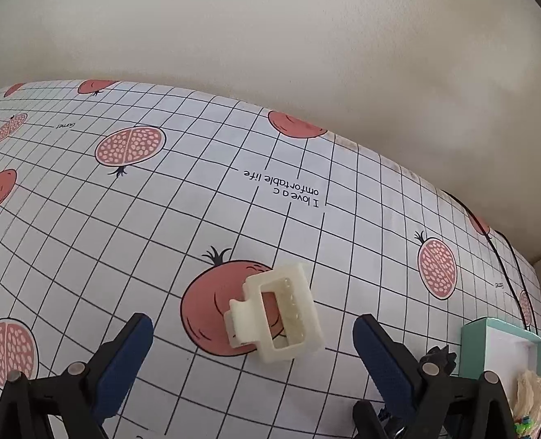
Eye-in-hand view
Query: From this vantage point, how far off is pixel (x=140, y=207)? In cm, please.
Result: Approximately 17.2 centimeters.
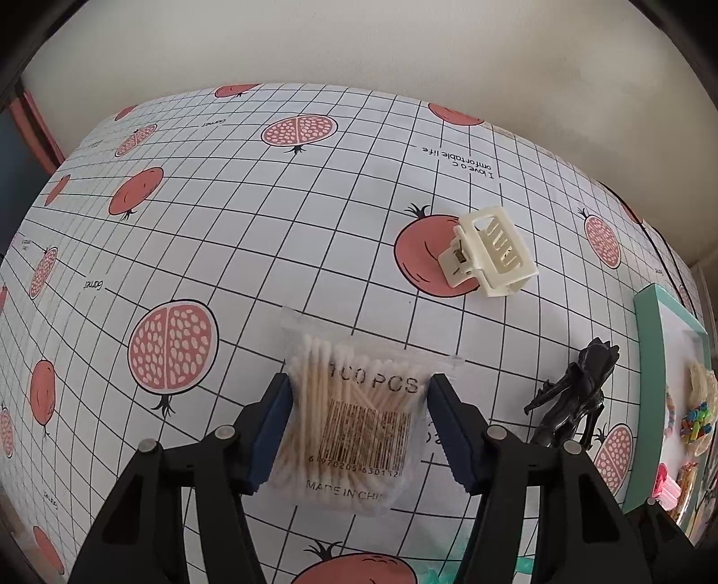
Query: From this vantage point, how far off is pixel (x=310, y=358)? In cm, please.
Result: Approximately 11.2 centimeters.
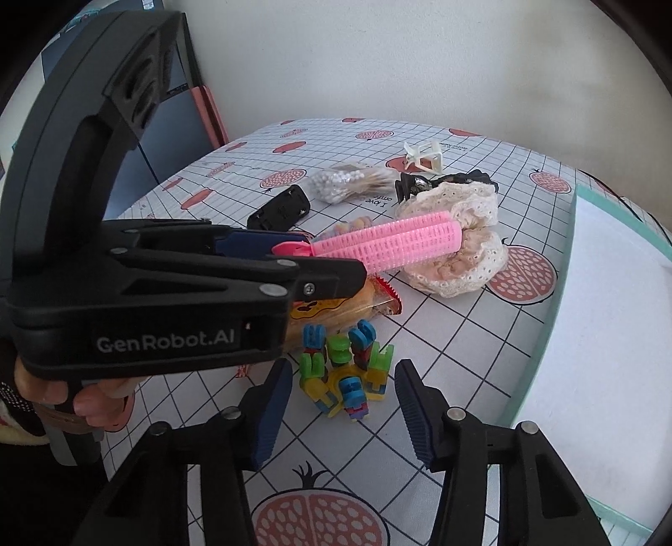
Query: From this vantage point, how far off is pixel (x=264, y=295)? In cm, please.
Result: Approximately 6.0 centimeters.
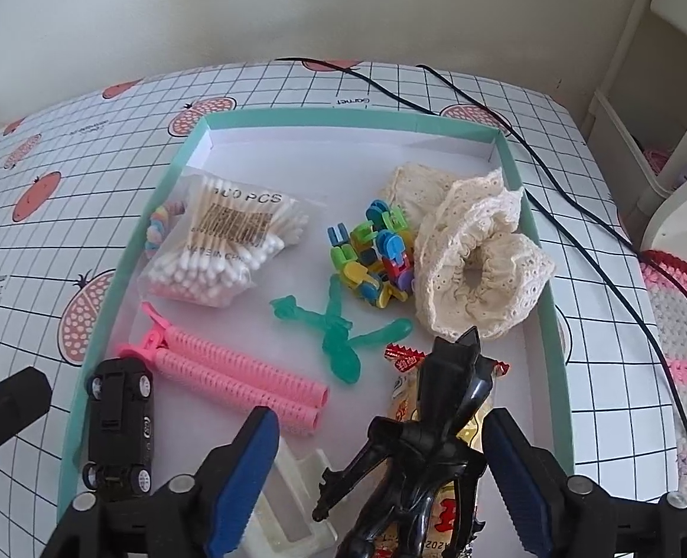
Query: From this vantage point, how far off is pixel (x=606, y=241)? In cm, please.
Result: Approximately 21.9 centimeters.
